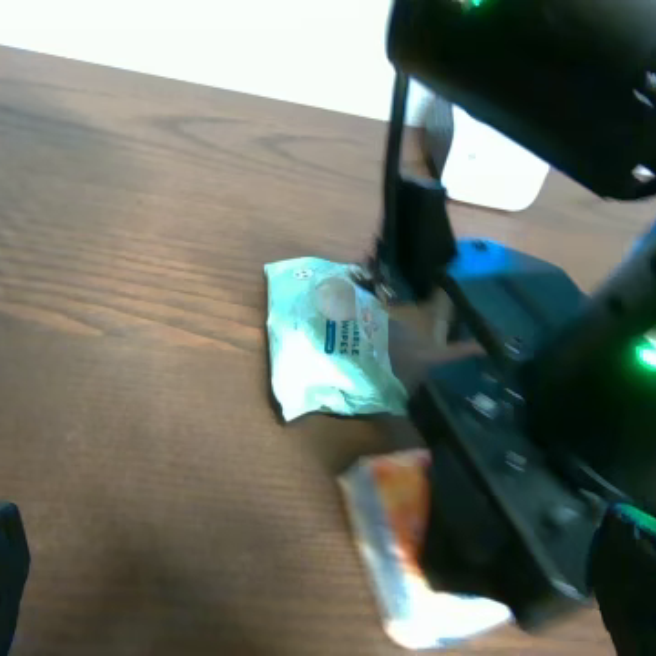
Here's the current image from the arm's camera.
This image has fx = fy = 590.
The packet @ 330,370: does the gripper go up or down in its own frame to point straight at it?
down

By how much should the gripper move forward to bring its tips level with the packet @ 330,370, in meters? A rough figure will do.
0.19 meters

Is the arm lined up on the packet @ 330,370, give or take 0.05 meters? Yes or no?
no

